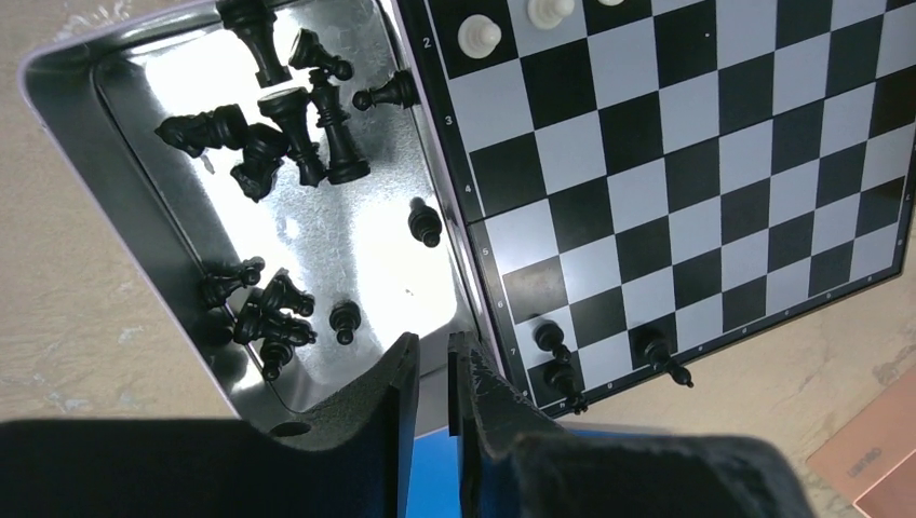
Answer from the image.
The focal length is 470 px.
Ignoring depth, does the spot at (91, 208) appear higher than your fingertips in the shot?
Yes.
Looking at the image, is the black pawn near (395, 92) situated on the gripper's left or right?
Left.
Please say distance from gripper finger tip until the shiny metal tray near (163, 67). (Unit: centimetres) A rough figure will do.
15 cm.
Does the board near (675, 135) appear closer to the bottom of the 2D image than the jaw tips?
No.
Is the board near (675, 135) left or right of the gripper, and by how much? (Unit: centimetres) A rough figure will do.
Right 11 cm.
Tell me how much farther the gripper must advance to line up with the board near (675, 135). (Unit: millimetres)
117 mm.
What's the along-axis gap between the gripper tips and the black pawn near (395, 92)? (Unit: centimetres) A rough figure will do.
10 cm.
